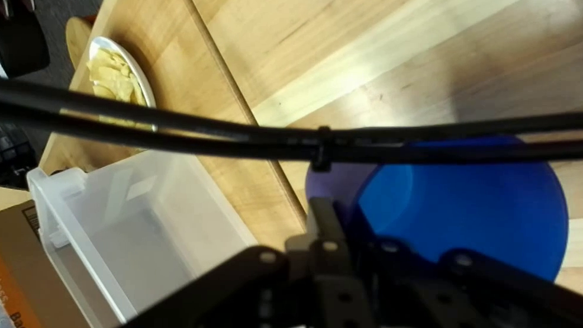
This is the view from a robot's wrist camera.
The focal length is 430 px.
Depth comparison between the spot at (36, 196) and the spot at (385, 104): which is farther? spot at (36, 196)
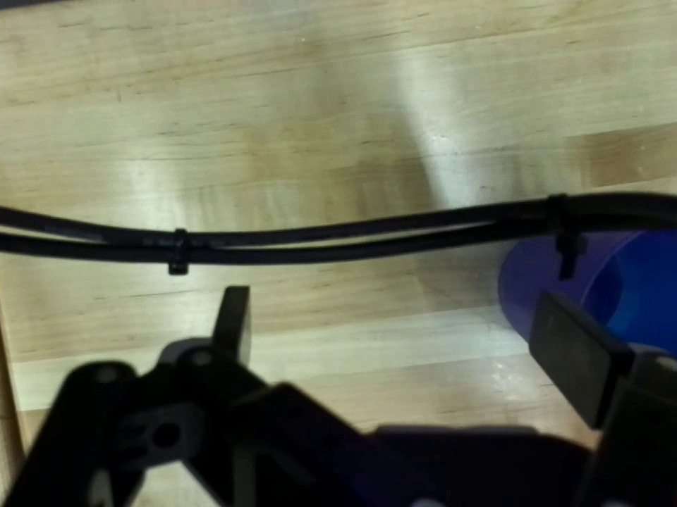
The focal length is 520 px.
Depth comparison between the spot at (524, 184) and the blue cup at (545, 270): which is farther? spot at (524, 184)
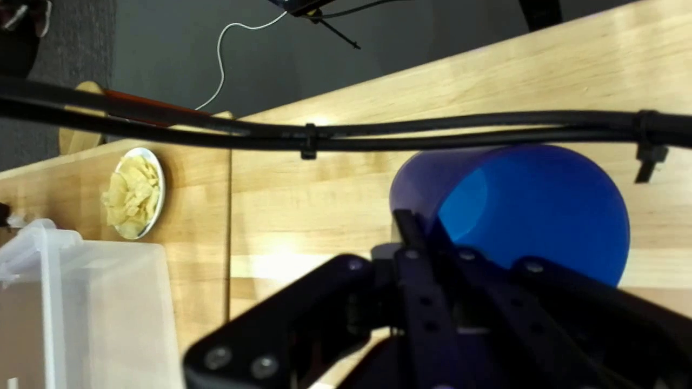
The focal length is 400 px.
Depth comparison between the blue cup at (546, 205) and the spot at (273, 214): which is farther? spot at (273, 214)
